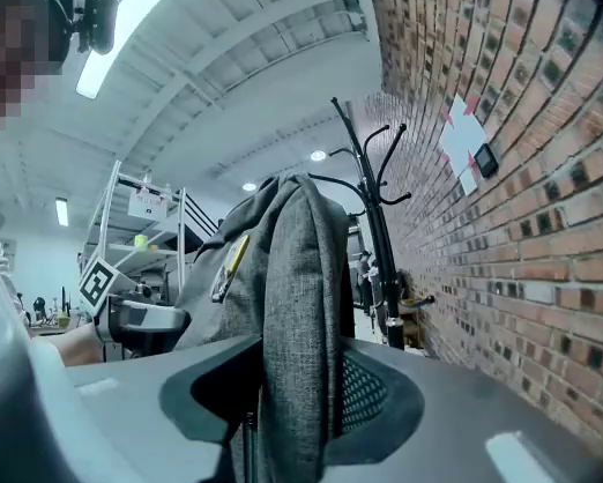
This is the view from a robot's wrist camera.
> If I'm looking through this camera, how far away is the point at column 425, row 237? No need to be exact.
123cm.
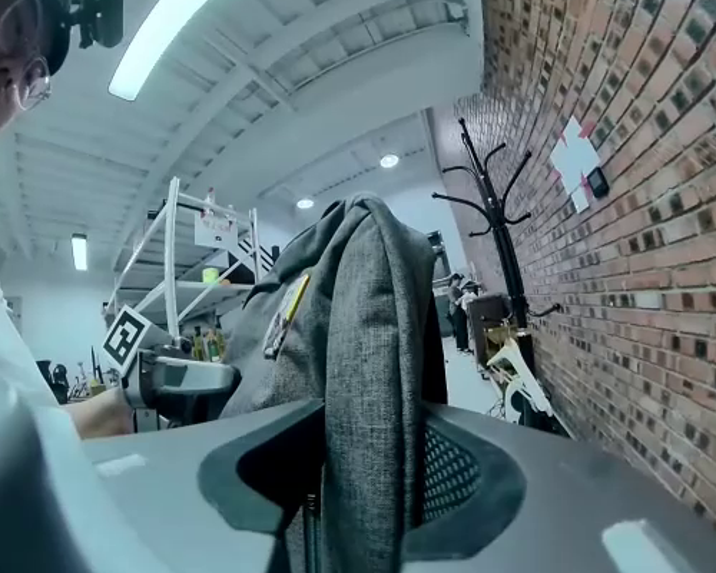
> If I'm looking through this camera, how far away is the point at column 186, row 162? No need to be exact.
171cm.
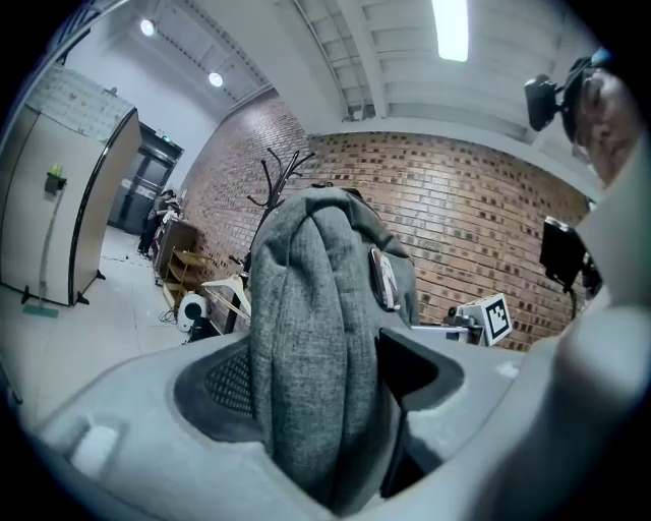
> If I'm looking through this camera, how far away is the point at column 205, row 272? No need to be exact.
172cm.
